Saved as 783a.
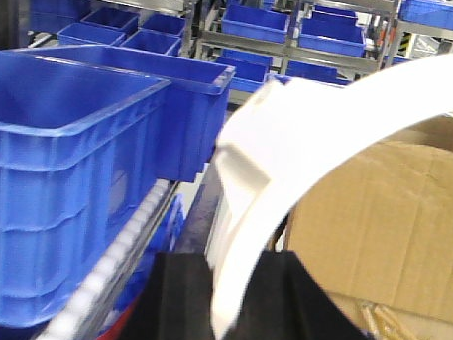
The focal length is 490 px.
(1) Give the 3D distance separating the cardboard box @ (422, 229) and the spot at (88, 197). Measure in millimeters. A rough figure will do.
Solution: Somewhere around 299 mm.
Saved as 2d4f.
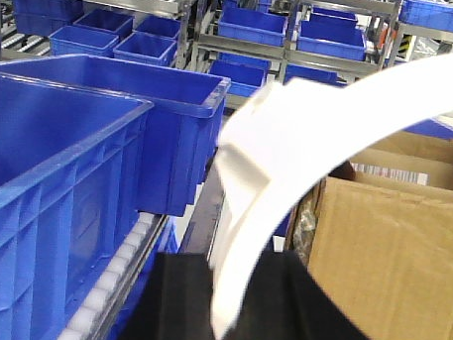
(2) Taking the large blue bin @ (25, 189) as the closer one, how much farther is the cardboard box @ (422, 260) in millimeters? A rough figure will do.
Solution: Just about 58 mm.
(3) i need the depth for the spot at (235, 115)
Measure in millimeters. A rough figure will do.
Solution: The depth is 117 mm.
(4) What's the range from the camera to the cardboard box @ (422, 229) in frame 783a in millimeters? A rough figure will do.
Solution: 439 mm, roughly.
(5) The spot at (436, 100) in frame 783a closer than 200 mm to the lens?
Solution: Yes.
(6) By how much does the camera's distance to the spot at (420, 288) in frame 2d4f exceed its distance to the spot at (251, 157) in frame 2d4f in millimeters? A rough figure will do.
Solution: Estimated 266 mm.
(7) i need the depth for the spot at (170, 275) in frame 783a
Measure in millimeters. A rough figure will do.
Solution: The depth is 103 mm.
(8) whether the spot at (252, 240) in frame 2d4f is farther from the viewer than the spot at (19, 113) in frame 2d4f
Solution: No.
